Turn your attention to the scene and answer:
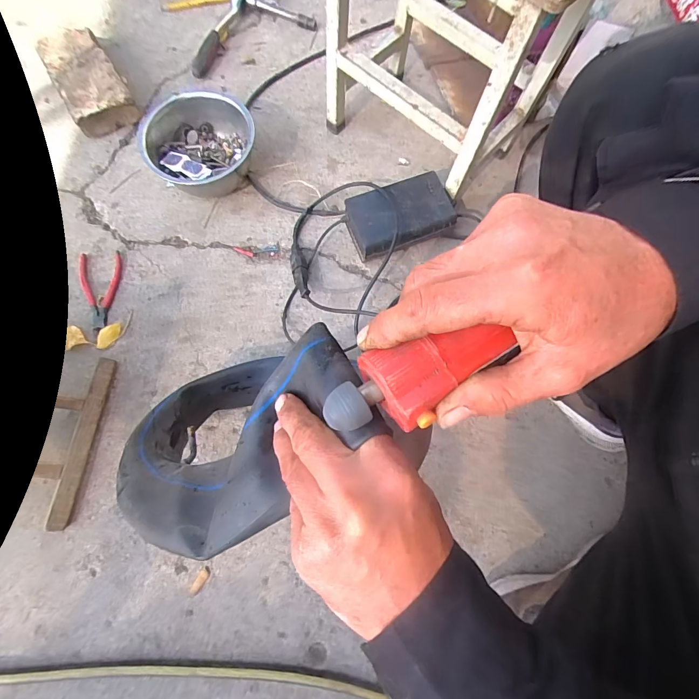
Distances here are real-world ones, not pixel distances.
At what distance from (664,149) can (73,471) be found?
0.692 meters

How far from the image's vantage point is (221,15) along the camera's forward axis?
0.758 m

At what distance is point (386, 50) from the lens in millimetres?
688

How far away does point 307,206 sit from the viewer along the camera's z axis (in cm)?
68.8

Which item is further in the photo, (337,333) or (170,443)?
(337,333)

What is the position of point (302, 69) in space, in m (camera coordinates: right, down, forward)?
(-0.093, -0.552, 0.755)

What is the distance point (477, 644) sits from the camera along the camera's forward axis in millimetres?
172

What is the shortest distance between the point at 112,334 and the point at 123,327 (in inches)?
0.70

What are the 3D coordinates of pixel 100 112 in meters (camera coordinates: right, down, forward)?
(-0.421, -0.401, 0.647)

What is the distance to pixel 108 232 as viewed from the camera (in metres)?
0.641

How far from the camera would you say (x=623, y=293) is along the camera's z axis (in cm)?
15.9

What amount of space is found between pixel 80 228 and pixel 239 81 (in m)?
0.407

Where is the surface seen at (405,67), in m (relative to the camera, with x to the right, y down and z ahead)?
(0.114, -0.575, 0.780)

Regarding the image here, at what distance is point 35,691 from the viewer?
1.534 feet

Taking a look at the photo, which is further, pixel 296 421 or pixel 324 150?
pixel 324 150

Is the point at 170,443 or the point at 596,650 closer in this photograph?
the point at 596,650

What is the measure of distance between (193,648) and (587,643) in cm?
45.8

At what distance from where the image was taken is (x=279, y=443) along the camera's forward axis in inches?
9.10

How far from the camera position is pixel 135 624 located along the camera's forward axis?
49.4 centimetres

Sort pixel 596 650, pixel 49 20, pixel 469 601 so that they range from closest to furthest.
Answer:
pixel 469 601
pixel 596 650
pixel 49 20

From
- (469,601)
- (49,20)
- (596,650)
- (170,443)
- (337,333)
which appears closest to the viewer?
(469,601)

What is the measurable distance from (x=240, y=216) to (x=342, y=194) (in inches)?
7.25

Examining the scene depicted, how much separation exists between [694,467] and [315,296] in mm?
513
